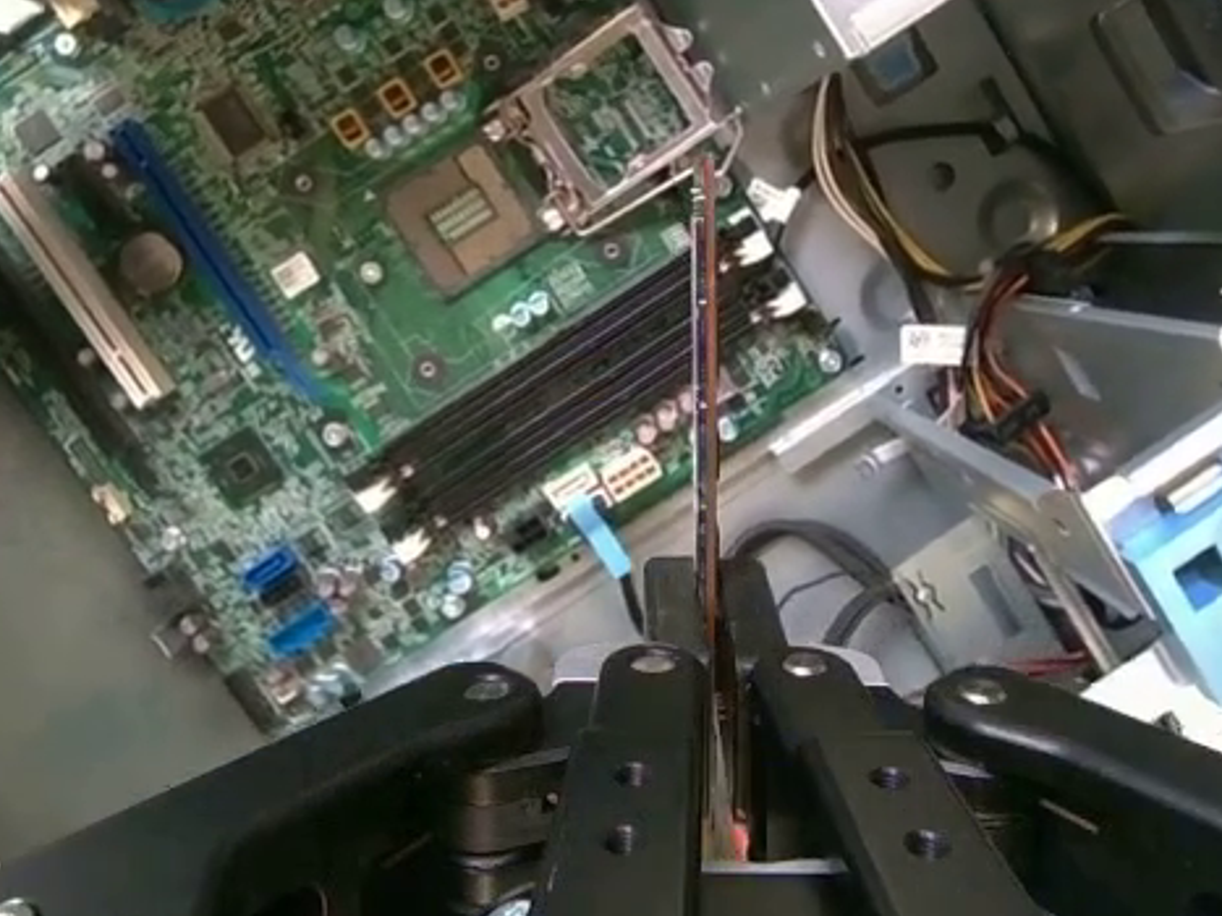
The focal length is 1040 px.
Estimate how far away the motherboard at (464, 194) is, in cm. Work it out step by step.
Actual size ≈ 24.5 cm
Edge pixels: (65, 448), (681, 57)
Apparent size = √((681 - 65)² + (448 - 57)²) = 730 px
Distance from the camera = focal length · actual size / apparent size = 1040 · 24.5 / 730 = 34.9 cm
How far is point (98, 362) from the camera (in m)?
0.339
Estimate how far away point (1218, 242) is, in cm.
26.9
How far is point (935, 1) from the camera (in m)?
0.213
